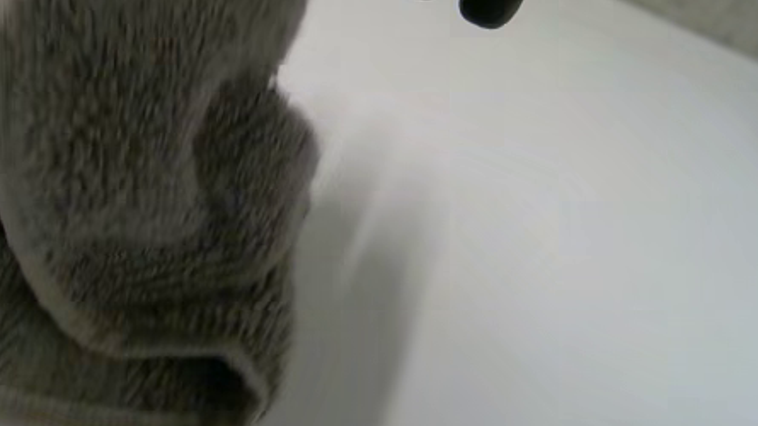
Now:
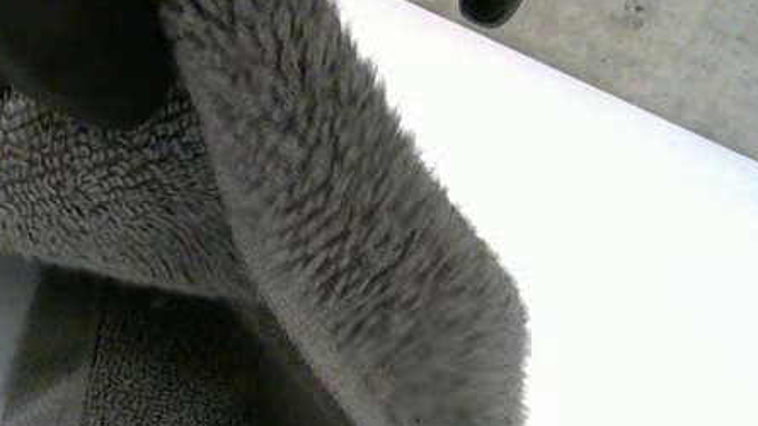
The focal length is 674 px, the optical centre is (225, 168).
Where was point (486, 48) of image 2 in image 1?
out of view
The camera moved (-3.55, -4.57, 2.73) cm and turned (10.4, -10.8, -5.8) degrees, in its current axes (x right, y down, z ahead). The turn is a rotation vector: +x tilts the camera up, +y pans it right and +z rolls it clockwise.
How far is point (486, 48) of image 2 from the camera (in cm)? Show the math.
In image 1: out of view, so can't triangulate
Depth: about 63.4 cm
